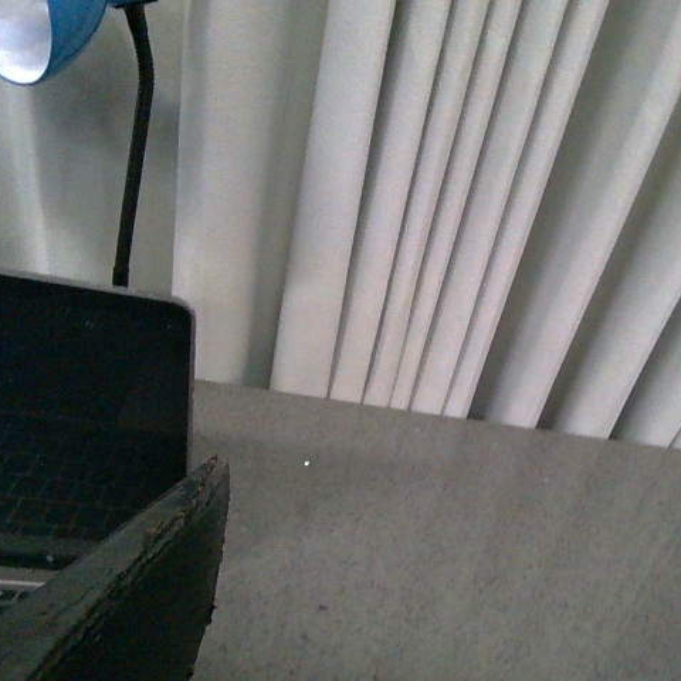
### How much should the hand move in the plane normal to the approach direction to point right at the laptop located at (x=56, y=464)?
The gripper should go 21.4 cm to the left and 15.1 cm down.

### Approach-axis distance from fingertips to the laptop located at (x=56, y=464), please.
About 17.0 cm, forward only.

